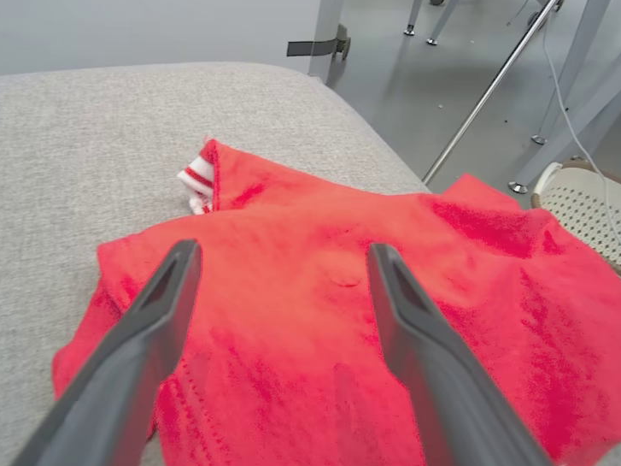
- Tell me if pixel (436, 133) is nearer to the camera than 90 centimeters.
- no
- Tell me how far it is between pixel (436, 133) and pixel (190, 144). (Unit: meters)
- 1.164 meters
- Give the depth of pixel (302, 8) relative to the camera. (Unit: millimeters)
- 525 millimeters
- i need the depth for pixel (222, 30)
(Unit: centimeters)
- 50.8 centimeters
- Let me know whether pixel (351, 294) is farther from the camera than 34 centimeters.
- no
